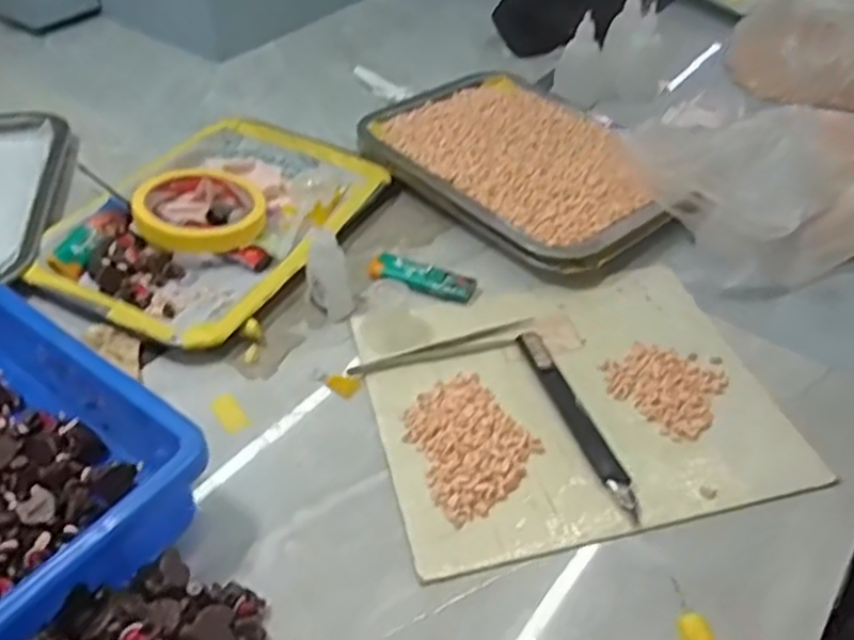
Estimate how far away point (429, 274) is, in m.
0.524
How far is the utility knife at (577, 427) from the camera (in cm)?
43.6
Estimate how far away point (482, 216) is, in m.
0.593
